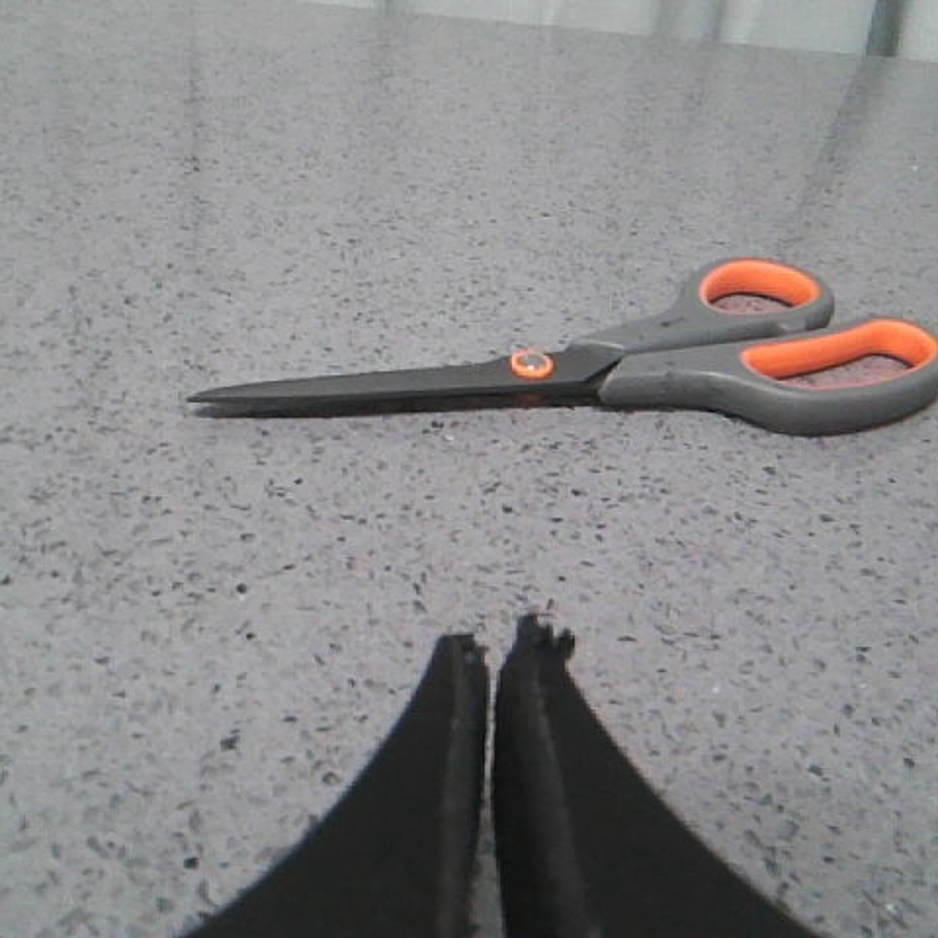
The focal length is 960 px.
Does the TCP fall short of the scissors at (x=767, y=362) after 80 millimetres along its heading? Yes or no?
yes

